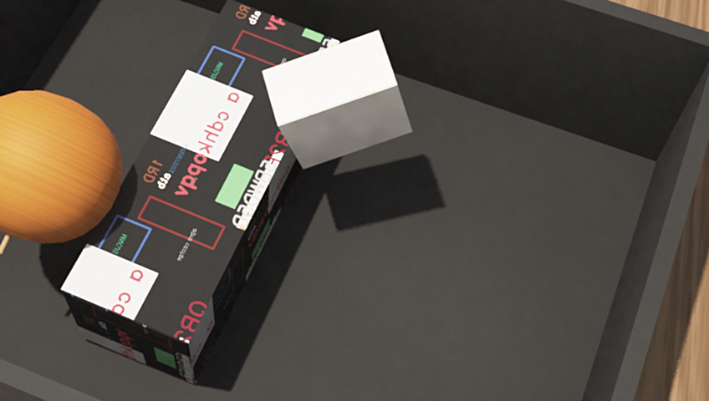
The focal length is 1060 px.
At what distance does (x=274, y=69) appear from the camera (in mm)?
523

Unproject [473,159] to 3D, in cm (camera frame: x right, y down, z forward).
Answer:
(7.3, -2.5, 64.7)

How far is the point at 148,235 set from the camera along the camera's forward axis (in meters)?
0.538

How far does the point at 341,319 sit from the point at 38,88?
0.245m

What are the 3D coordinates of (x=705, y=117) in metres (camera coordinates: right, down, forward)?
(0.173, -0.041, 0.525)

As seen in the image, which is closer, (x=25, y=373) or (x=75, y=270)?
(x=25, y=373)

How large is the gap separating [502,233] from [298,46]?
0.161m

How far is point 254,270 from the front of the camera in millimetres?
611

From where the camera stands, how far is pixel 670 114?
1.980ft

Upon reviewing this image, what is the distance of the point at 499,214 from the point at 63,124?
0.261m

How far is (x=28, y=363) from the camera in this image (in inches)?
23.00

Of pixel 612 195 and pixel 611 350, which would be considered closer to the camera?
pixel 611 350

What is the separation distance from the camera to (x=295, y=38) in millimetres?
597

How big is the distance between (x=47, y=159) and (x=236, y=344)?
0.159 m

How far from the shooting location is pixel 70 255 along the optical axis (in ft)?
2.016

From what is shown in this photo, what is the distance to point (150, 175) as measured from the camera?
55.3 cm

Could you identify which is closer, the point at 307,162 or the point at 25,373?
the point at 25,373
